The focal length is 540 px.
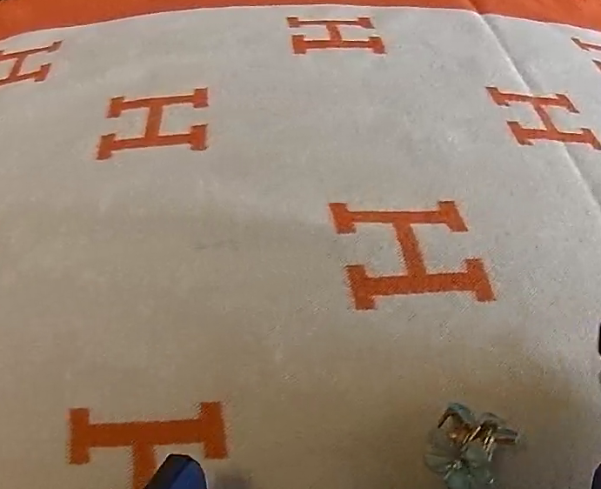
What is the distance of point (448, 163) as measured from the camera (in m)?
0.200

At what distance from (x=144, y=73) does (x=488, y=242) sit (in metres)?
0.174

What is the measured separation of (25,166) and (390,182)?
0.148m

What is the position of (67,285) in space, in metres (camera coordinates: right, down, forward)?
(-0.077, 0.011, 0.164)

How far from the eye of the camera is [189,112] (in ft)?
0.720

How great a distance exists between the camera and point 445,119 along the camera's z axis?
0.718 ft

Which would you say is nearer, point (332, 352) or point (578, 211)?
point (332, 352)

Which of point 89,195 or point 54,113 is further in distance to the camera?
point 54,113

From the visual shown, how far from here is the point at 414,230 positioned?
0.178 meters

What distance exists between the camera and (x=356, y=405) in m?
0.138

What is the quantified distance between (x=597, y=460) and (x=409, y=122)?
149 mm

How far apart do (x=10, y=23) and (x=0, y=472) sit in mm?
289

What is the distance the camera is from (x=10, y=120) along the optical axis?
0.731 ft

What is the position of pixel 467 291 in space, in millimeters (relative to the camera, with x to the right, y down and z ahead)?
(52, 14, 162)

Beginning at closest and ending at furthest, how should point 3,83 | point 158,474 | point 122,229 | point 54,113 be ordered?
point 158,474 < point 122,229 < point 54,113 < point 3,83

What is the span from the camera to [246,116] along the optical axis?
0.217 m

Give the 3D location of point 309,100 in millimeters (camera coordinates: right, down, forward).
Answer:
(2, -62, 224)

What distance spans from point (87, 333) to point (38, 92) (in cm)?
14.8

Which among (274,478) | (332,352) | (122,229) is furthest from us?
(122,229)

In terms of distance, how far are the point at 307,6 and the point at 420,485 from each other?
258mm

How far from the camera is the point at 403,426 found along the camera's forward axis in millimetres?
134

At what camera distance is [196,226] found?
179 millimetres

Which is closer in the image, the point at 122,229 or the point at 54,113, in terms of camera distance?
the point at 122,229
